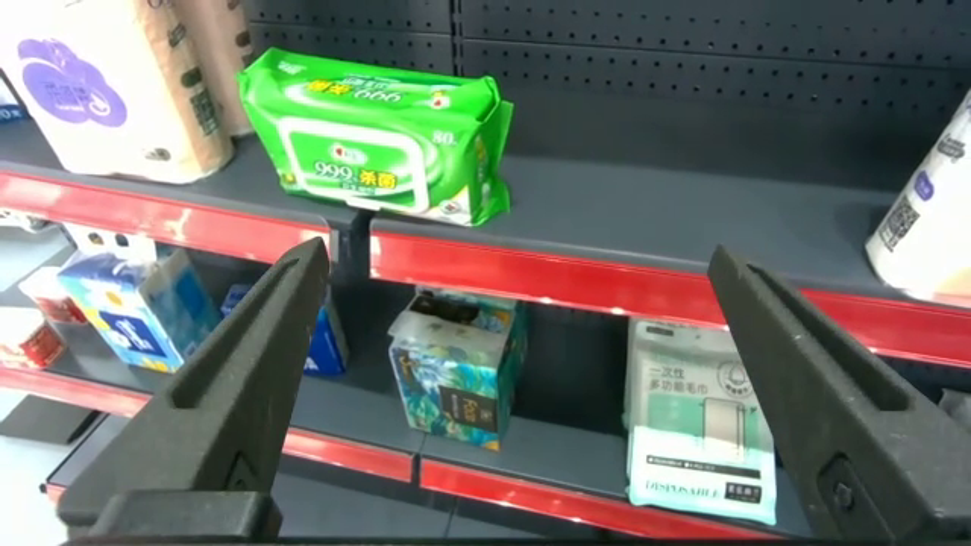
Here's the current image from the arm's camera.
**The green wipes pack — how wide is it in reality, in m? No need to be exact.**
0.11 metres

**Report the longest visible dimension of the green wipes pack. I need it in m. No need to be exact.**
0.19 metres

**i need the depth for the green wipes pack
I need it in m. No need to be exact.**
0.35 metres

